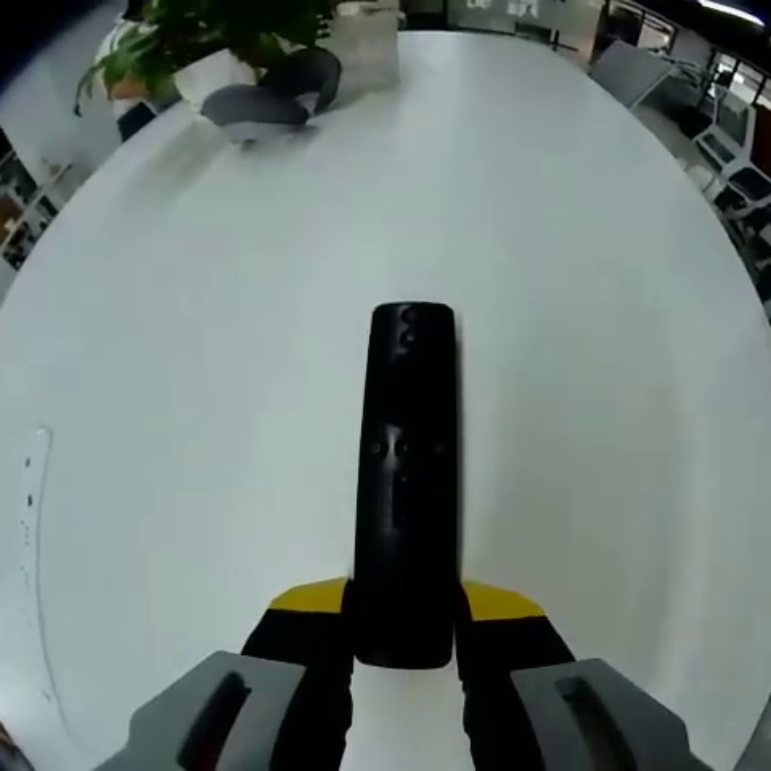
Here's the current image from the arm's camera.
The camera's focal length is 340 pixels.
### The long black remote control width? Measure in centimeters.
Around 3.5 cm.

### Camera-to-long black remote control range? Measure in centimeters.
Around 10.2 cm.

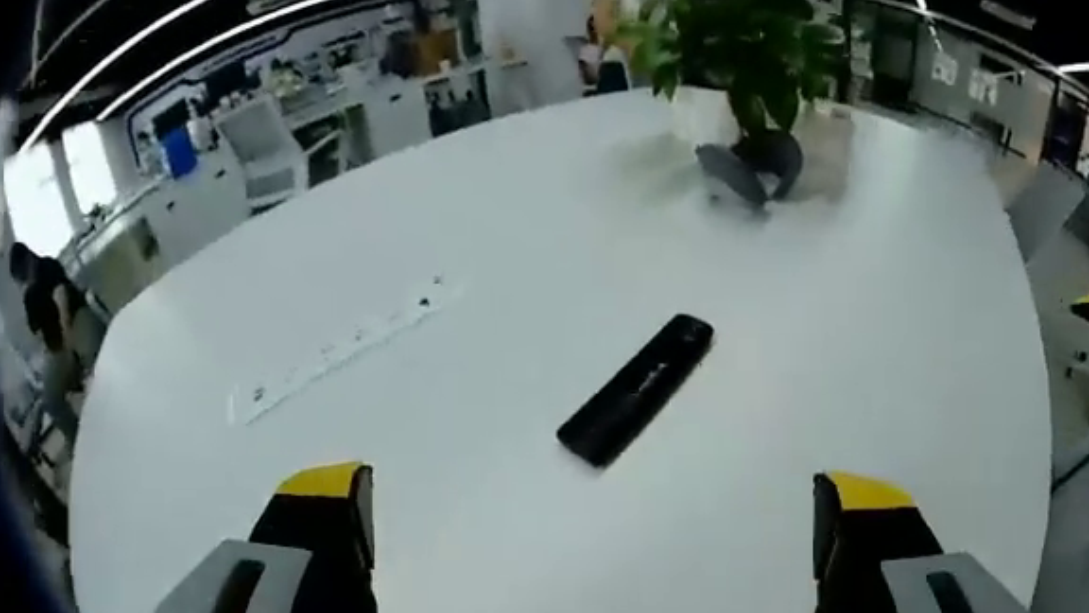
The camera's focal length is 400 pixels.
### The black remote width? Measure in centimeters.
Around 4.2 cm.

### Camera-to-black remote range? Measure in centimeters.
Around 25.1 cm.

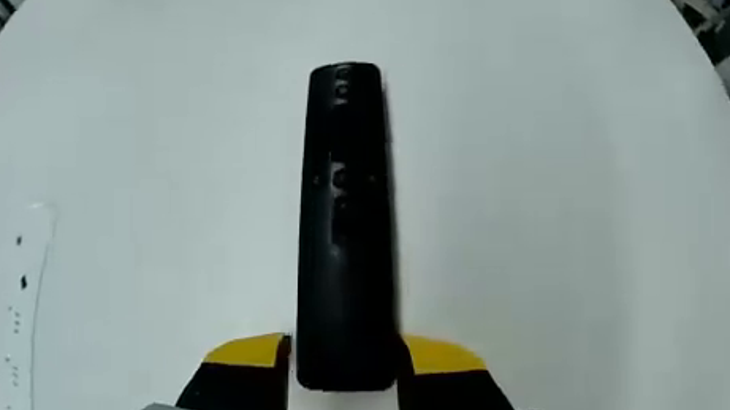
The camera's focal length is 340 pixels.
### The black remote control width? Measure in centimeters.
Around 3.9 cm.

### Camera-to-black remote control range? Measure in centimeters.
Around 11.5 cm.

